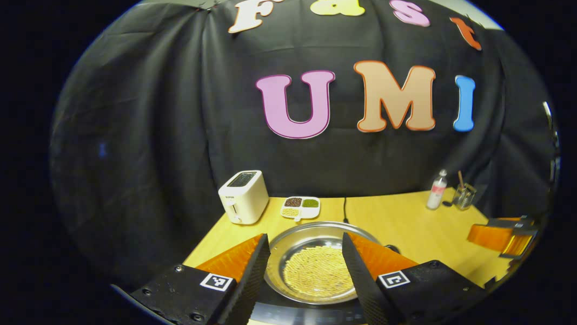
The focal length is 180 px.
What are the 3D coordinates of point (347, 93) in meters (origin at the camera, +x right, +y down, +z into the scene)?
(0.215, -0.290, 0.565)

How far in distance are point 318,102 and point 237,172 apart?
1.704 feet

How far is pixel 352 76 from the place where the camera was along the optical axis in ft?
1.754

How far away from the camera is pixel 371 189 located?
2.282ft

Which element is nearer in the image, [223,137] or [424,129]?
[424,129]

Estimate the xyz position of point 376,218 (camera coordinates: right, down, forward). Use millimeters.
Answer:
(321, 239, 553)

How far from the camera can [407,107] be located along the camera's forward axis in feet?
1.680

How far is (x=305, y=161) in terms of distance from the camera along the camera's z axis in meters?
0.713

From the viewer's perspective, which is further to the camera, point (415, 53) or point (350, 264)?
point (415, 53)

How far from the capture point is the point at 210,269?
82 millimetres

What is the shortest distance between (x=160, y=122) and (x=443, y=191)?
46.08 inches

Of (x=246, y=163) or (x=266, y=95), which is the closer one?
(x=266, y=95)

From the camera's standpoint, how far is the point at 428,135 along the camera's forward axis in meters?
0.530

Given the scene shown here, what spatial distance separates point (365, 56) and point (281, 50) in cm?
33.7

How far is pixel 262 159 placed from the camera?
0.758 metres

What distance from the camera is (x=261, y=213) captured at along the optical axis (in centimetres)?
64.7

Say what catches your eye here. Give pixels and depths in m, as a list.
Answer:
- pot [315,263]: 0.346 m

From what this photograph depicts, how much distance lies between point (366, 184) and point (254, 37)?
909 mm
